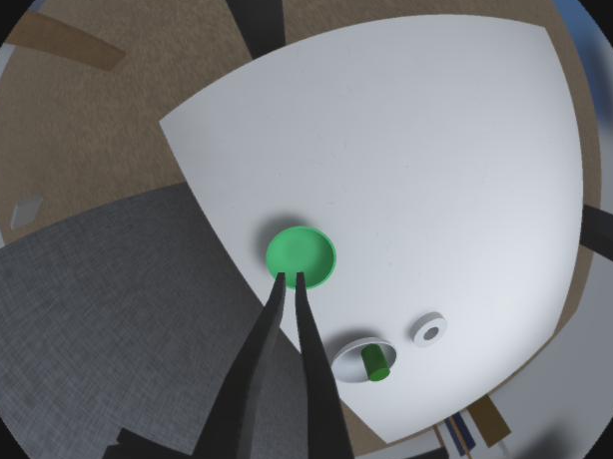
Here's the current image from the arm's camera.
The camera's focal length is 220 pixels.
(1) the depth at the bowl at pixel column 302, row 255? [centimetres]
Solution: 27.6cm or so.
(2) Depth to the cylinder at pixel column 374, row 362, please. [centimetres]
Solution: It's 29.0cm away.
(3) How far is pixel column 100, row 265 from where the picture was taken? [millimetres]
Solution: 300mm or so.
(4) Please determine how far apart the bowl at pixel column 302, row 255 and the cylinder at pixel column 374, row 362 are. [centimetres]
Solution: Straight line: 20.6cm.
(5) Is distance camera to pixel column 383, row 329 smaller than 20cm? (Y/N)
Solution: N
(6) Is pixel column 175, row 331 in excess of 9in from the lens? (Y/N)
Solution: Y
